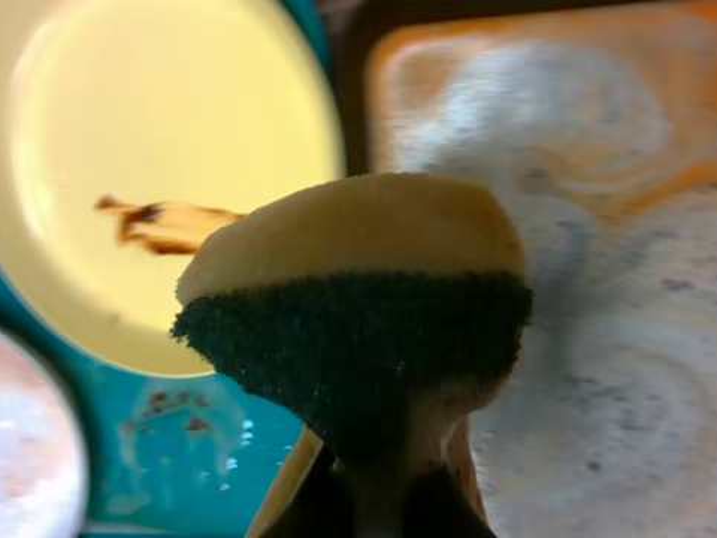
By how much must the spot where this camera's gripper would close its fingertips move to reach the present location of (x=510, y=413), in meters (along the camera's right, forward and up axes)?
(0.065, 0.122, -0.031)

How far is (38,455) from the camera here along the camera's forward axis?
279mm

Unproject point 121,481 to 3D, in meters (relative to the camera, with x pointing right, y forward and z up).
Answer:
(-0.133, 0.277, -0.120)

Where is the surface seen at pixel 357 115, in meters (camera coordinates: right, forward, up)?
(0.000, 0.203, 0.064)

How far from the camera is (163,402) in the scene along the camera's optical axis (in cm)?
26.1

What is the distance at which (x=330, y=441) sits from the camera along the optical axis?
2.85 inches

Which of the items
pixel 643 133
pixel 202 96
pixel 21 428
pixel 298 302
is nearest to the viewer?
pixel 298 302

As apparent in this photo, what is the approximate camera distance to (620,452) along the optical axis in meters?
0.209

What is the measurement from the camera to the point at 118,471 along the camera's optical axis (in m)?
0.276

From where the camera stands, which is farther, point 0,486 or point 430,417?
point 0,486

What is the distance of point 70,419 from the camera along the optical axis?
10.60 inches

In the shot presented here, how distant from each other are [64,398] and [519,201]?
10.10 inches

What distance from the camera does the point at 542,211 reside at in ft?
0.644

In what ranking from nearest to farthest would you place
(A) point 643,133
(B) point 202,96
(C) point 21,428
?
(A) point 643,133, (B) point 202,96, (C) point 21,428

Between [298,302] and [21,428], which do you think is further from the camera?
[21,428]

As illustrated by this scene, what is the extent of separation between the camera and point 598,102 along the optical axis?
0.603ft

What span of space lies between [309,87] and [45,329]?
7.64 inches

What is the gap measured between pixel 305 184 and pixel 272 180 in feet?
0.053

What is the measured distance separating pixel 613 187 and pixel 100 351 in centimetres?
25.3

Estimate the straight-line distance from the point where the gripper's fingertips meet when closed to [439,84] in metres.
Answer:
0.151

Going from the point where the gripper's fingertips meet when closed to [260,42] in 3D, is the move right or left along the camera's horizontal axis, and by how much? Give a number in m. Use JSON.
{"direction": "left", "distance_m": 0.045}

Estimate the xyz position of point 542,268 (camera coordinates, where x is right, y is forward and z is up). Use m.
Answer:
(0.078, 0.201, 0.000)

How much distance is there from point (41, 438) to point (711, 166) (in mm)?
354

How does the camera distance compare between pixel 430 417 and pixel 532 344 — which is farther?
pixel 532 344

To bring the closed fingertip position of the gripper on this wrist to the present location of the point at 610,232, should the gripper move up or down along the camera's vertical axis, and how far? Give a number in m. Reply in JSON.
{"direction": "up", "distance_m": 0.049}

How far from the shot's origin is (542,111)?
0.619ft
